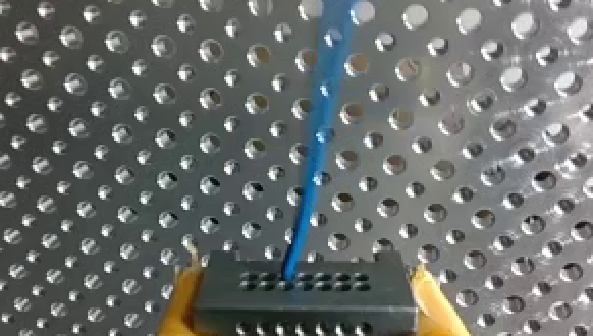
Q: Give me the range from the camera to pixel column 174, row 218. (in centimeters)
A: 29cm.
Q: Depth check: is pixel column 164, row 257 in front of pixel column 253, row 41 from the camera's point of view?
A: No.
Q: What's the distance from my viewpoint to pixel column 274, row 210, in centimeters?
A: 28cm.
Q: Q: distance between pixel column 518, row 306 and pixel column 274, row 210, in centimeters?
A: 12cm.
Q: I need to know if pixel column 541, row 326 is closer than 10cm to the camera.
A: No.
